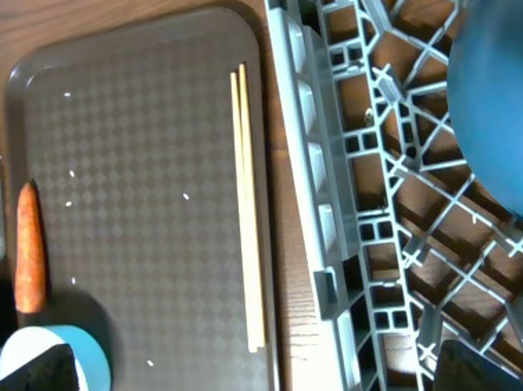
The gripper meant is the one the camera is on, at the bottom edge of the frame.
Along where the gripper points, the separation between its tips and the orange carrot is thirty-four centimetres.
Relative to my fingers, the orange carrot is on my left.
